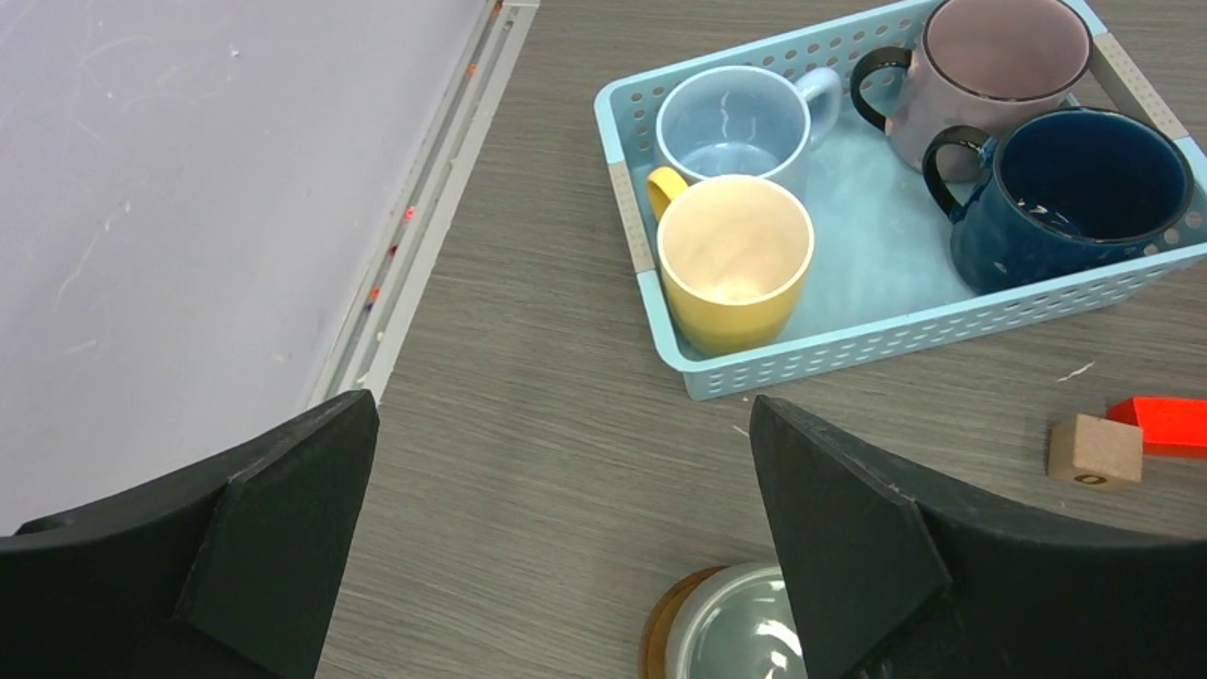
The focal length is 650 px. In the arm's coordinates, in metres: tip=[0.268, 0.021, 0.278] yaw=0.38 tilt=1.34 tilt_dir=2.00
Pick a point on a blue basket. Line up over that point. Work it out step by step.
Blue basket: at (887, 323)
Where the gripper would land: (642, 556)
Offset right in the picture ≈ 0.136 m
Offset up in the picture ≈ 0.098 m
Picture right, in the arm's axes = (cos(yaw), sin(yaw)) = (cos(0.38), sin(0.38)) = (0.929, 0.371)
Picture up, in the arm's axes = (-sin(yaw), cos(yaw)) = (-0.371, 0.929)
Move = offset right × picture right + offset up × picture up = 0.136 × (0.929, 0.371) + 0.098 × (-0.371, 0.929) = (0.090, 0.141) m
Goal = tip + move = (0.268, 0.021) + (0.090, 0.141) = (0.358, 0.162) m
Length of the move = √(0.090² + 0.141²) = 0.167 m
Already lined up (within 0.02 m)? 0.167 ≥ 0.02, so no
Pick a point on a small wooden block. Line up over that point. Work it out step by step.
Small wooden block: at (1094, 446)
Where the gripper would land: (642, 556)
Offset right in the picture ≈ 0.241 m
Offset up in the picture ≈ 0.045 m
Picture right, in the arm's axes = (cos(yaw), sin(yaw)) = (cos(0.38), sin(0.38)) = (0.929, 0.371)
Picture up, in the arm's axes = (-sin(yaw), cos(yaw)) = (-0.371, 0.929)
Move = offset right × picture right + offset up × picture up = 0.241 × (0.929, 0.371) + 0.045 × (-0.371, 0.929) = (0.207, 0.131) m
Goal = tip + move = (0.268, 0.021) + (0.207, 0.131) = (0.475, 0.152) m
Length of the move = √(0.207² + 0.131²) = 0.245 m
Already lined up (within 0.02 m)? 0.245 ≥ 0.02, so no
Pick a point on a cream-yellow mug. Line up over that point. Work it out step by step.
Cream-yellow mug: at (733, 222)
Where the gripper would land: (642, 556)
Offset right in the picture ≈ 0.065 m
Offset up in the picture ≈ 0.160 m
Picture right, in the arm's axes = (cos(yaw), sin(yaw)) = (cos(0.38), sin(0.38)) = (0.929, 0.371)
Picture up, in the arm's axes = (-sin(yaw), cos(yaw)) = (-0.371, 0.929)
Move = offset right × picture right + offset up × picture up = 0.065 × (0.929, 0.371) + 0.160 × (-0.371, 0.929) = (0.001, 0.173) m
Goal = tip + move = (0.268, 0.021) + (0.001, 0.173) = (0.269, 0.194) m
Length of the move = √(0.001² + 0.173²) = 0.173 m
Already lined up (within 0.02 m)? 0.173 ≥ 0.02, so no
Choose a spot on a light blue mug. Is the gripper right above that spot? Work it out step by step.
Light blue mug: at (742, 121)
Where the gripper would land: (642, 556)
Offset right in the picture ≈ 0.084 m
Offset up in the picture ≈ 0.262 m
Picture right, in the arm's axes = (cos(yaw), sin(yaw)) = (cos(0.38), sin(0.38)) = (0.929, 0.371)
Picture up, in the arm's axes = (-sin(yaw), cos(yaw)) = (-0.371, 0.929)
Move = offset right × picture right + offset up × picture up = 0.084 × (0.929, 0.371) + 0.262 × (-0.371, 0.929) = (-0.019, 0.275) m
Goal = tip + move = (0.268, 0.021) + (-0.019, 0.275) = (0.249, 0.296) m
Length of the move = √((-0.019)² + 0.275²) = 0.276 m
Lined up (within 0.02 m)? 0.276 ≥ 0.02, so no
